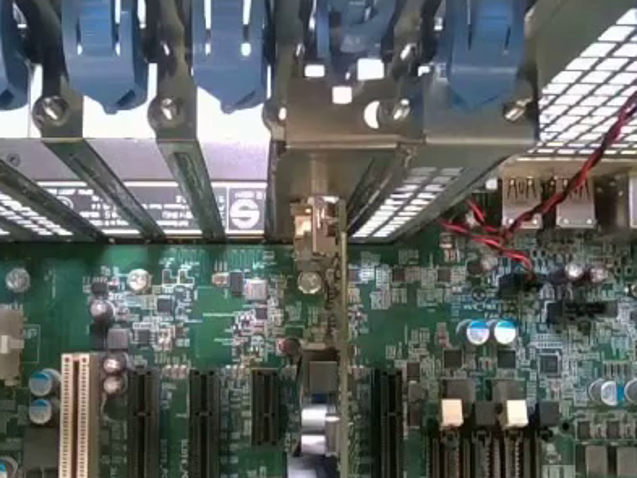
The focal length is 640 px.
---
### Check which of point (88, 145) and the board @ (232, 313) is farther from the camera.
the board @ (232, 313)

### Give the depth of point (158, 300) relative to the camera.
0.216 metres

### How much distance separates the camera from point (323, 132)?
0.117 metres

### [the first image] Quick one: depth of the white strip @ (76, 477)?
0.194 metres

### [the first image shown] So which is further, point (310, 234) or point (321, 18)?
point (310, 234)

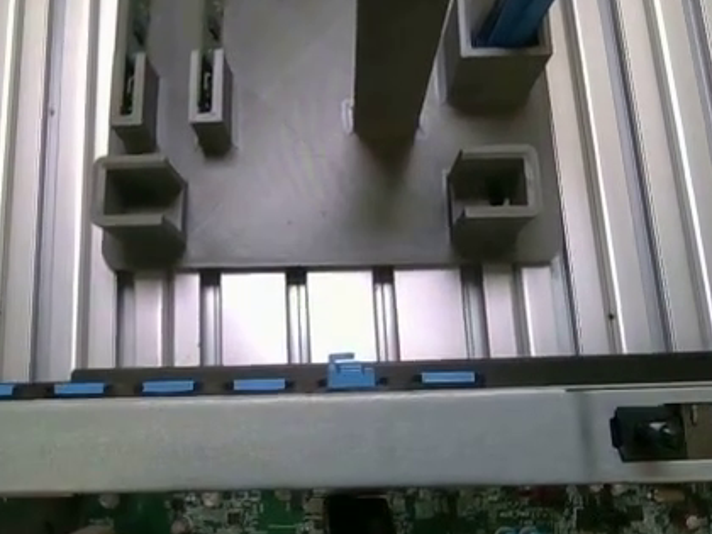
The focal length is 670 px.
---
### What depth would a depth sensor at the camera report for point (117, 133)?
0.294 metres

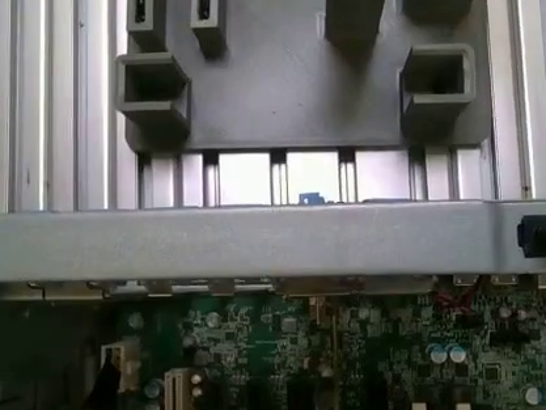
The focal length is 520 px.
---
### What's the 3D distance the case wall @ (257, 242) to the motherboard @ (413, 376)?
0.173 metres

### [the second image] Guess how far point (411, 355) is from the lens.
0.298 metres

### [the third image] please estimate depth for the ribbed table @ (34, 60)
0.327 metres

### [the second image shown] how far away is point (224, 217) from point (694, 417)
0.223 metres

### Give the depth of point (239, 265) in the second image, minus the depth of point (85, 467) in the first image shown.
0.107 metres

